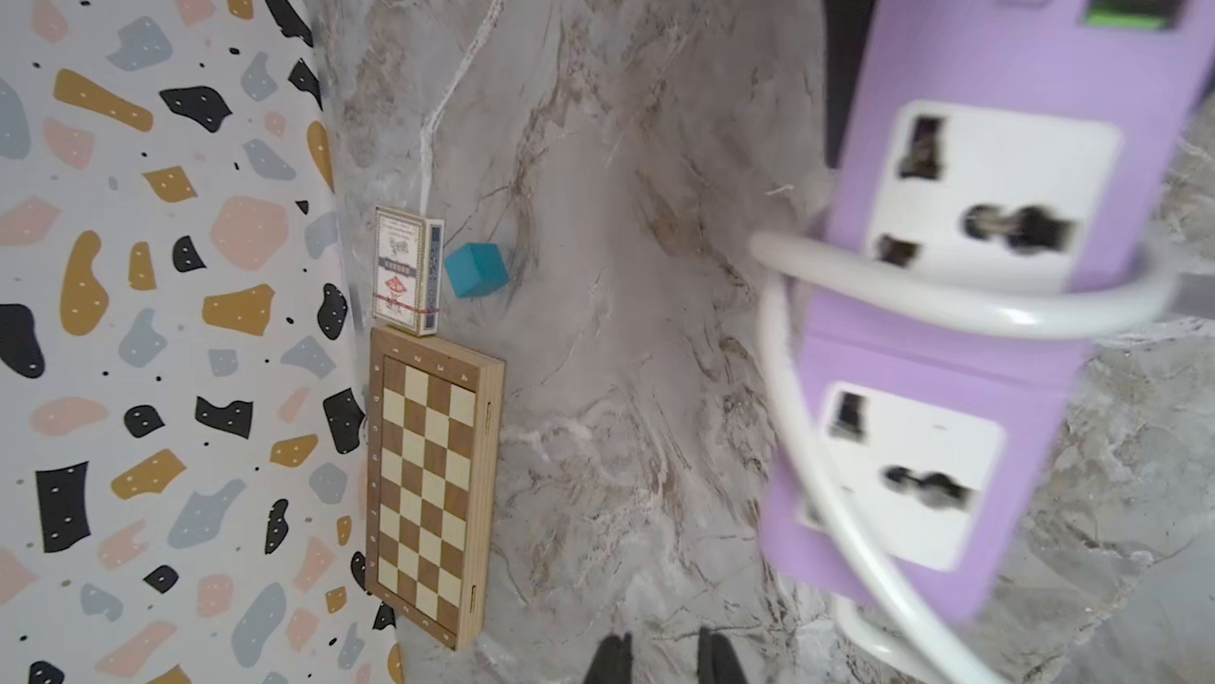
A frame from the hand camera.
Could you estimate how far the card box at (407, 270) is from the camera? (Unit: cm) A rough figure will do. 43 cm
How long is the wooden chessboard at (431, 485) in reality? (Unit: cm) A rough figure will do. 24 cm
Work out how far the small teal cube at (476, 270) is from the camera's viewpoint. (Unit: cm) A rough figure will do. 39 cm
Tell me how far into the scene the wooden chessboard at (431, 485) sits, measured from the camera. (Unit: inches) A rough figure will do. 17 in
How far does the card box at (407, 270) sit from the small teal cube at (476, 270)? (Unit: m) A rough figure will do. 0.08 m
